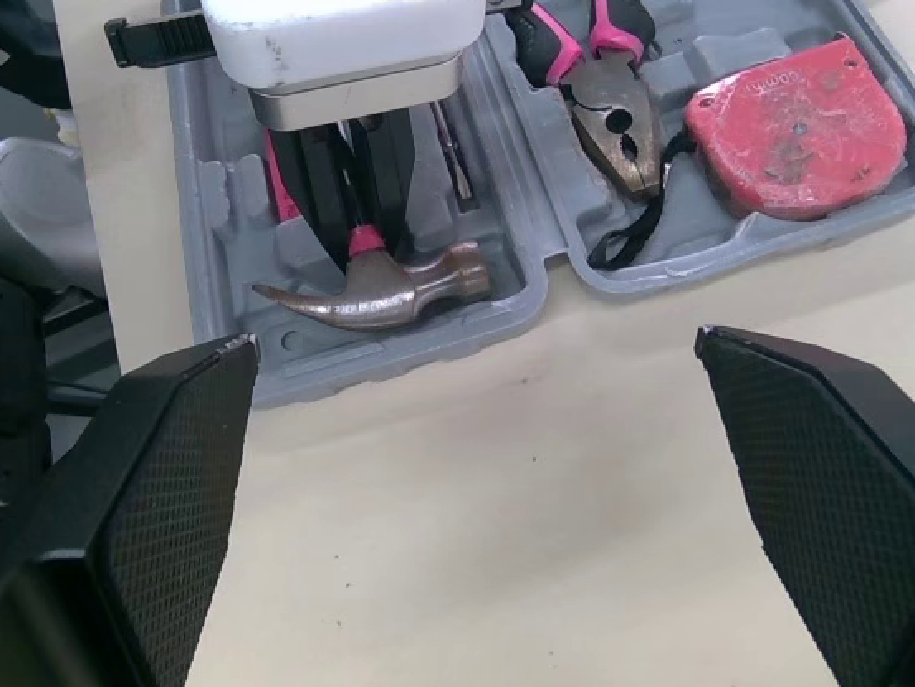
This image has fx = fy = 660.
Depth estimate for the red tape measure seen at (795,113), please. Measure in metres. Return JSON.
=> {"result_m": 0.212}
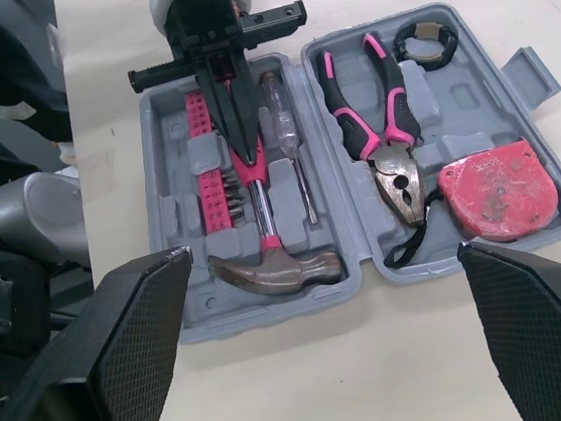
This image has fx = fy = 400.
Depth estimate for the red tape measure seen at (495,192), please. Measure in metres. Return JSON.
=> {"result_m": 0.231}
